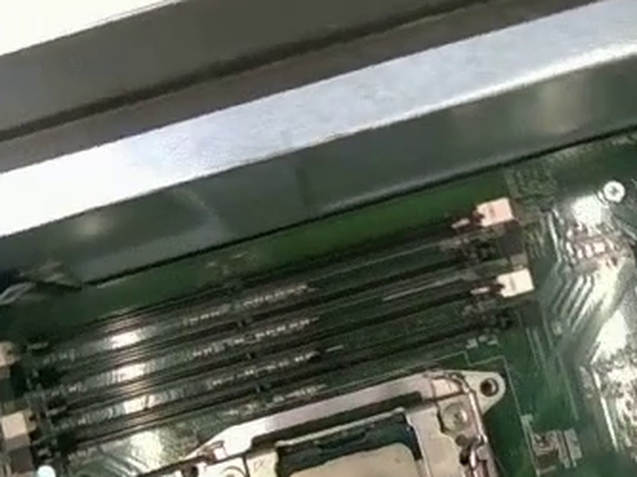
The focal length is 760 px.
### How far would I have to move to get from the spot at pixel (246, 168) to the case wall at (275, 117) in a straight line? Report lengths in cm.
0.7 cm

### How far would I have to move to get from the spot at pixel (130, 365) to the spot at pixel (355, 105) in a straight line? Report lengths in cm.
16.4 cm

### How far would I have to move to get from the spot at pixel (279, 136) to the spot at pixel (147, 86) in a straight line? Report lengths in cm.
1.5 cm

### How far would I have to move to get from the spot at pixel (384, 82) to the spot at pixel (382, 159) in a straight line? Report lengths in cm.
9.1 cm

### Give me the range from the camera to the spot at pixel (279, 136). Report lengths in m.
0.083 m

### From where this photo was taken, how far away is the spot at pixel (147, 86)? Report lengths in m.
0.082 m

